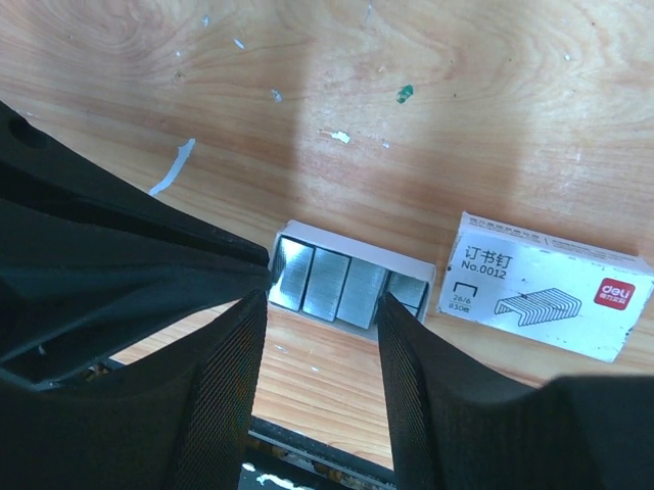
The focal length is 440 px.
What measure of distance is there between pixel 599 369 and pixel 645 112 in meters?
0.084

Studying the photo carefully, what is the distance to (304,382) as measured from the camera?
0.192 metres

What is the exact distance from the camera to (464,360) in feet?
0.287

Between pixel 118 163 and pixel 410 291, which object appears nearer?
pixel 410 291

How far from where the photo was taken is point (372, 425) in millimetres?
188

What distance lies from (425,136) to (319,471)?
0.581 ft

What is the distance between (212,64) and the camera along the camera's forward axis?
0.507ft

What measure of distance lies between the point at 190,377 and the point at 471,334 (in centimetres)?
11.1

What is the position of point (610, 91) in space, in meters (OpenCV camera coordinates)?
(0.079, -0.043, 0.118)

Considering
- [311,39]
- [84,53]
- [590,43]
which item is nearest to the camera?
[590,43]

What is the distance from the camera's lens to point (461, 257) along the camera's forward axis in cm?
13.1

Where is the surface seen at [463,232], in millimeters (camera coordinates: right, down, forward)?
(40, -4, 129)

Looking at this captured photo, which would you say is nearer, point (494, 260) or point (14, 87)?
point (494, 260)

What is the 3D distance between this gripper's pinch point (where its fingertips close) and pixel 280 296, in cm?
1.9

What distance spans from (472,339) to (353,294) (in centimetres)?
4.7

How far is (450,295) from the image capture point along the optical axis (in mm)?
137

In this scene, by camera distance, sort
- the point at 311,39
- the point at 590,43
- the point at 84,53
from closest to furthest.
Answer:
1. the point at 590,43
2. the point at 311,39
3. the point at 84,53

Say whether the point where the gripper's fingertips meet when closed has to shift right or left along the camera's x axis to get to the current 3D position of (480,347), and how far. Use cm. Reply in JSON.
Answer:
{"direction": "right", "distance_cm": 5.8}

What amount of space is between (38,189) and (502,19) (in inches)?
5.12

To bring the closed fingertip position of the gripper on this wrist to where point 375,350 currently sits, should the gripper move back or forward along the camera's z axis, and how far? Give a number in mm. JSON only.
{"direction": "forward", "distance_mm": 25}

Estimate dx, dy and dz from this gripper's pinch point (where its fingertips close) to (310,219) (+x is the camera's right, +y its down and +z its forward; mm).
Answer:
(-4, -28, 14)

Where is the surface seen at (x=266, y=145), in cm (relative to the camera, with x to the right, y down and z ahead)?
(-2.2, -3.6, 15.9)

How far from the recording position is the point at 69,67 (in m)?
0.175

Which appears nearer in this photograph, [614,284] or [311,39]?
[614,284]

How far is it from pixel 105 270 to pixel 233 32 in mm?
90

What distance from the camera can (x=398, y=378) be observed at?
0.091 m

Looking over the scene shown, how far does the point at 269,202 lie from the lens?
166mm
